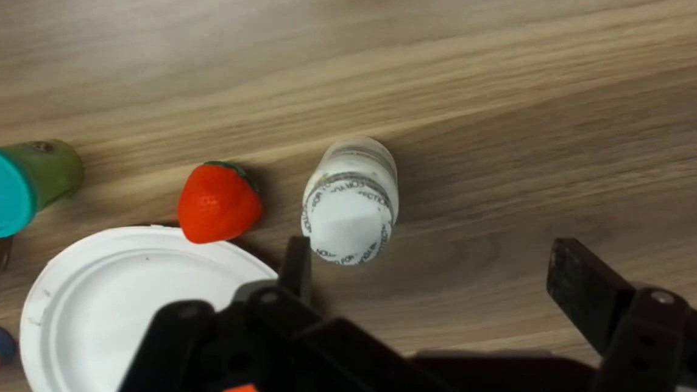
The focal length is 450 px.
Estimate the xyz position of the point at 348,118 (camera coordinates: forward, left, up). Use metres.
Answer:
(0.261, 0.000, 0.046)

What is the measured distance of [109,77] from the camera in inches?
10.43

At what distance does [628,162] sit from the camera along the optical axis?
256mm

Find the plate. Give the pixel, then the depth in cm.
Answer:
(108, 299), 31.5 cm

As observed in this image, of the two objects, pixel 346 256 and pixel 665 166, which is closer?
pixel 346 256

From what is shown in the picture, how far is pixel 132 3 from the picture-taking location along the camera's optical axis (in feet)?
0.821

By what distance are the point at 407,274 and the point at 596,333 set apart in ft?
0.536

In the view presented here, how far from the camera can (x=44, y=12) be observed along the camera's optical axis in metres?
0.256

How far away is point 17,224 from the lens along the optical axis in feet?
0.787

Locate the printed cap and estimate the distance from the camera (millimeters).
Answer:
[348,222], 191 millimeters

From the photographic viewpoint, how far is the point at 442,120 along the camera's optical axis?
257 millimetres

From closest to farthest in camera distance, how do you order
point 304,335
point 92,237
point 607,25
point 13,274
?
point 304,335 → point 607,25 → point 92,237 → point 13,274

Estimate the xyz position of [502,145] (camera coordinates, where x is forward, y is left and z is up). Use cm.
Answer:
(25.9, -8.9, 2.9)

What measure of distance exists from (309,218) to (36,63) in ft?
0.674

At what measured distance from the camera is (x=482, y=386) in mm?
87

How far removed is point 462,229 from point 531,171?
5.3 centimetres

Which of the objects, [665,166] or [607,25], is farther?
[665,166]

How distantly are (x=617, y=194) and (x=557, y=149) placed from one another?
1.81 inches

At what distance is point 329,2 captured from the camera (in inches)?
9.50
